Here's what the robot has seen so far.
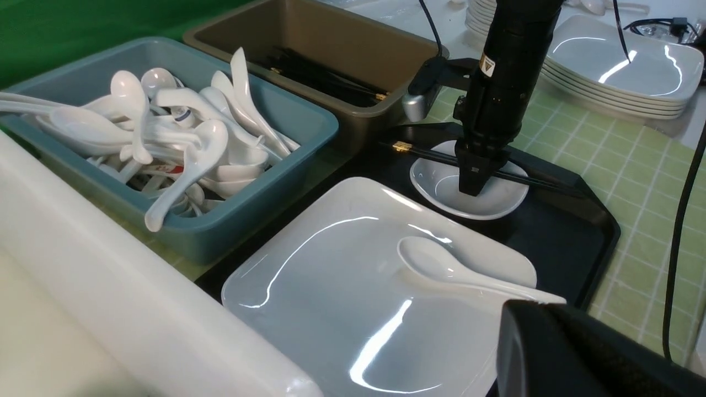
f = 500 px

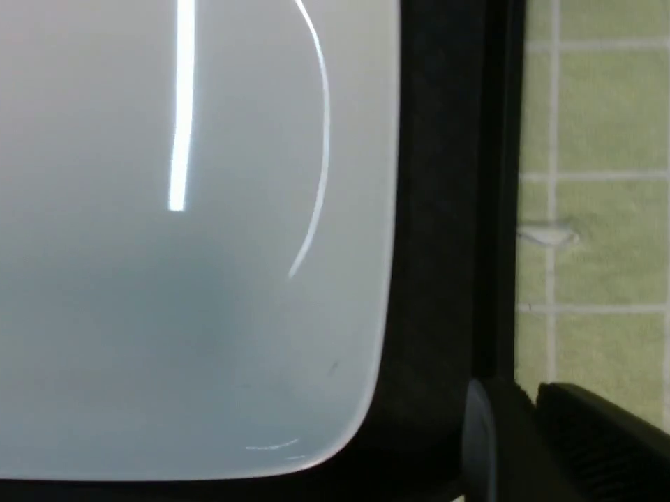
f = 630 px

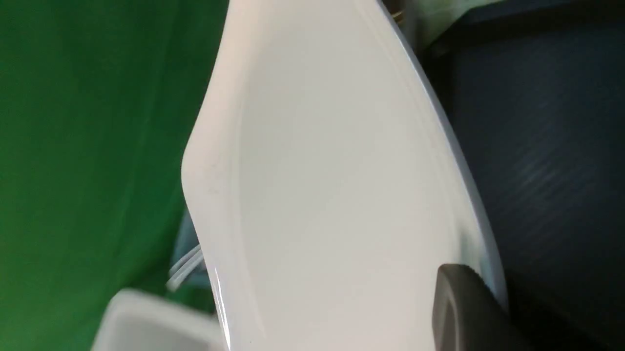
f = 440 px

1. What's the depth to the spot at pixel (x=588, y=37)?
about 46.9 cm
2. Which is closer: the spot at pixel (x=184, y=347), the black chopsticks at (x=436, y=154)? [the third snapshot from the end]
the spot at pixel (x=184, y=347)
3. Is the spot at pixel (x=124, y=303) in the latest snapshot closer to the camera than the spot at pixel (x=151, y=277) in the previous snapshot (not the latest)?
no
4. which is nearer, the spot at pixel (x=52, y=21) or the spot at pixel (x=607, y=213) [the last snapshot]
the spot at pixel (x=607, y=213)
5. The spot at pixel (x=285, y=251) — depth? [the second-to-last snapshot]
about 23.1 cm
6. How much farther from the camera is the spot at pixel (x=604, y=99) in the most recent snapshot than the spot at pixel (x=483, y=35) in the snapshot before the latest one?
20.3 cm
